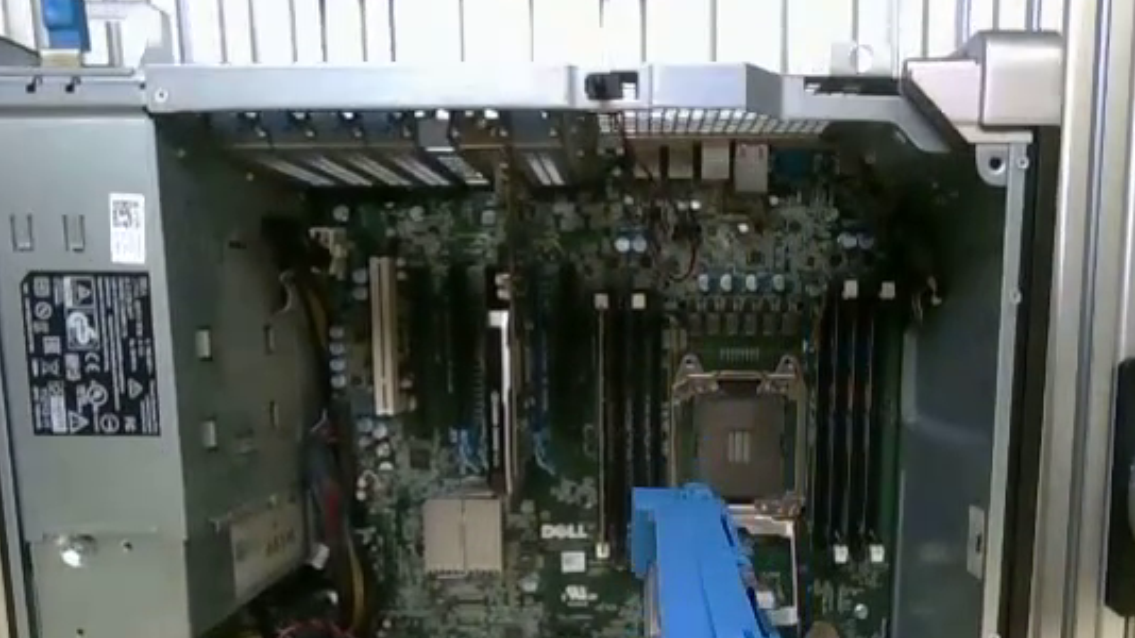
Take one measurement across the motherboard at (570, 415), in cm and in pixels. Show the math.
Real size ≈ 31.5 cm
Edges: (348, 419), (896, 411)
Apparent size = √((896 − 348)² + (419 − 411)²) = 548 px
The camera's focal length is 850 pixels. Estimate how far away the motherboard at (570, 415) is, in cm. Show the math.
Depth = focal length × real size ÷ apparent size = 850 × 31.5 ÷ 548 = 48.9 cm
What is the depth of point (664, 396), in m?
0.48
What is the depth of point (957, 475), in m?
0.41
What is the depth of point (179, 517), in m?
0.34
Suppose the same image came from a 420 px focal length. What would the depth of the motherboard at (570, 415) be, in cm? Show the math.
Depth = focal length × real size ÷ apparent size = 420 × 31.5 ÷ 548 = 24.1 cm
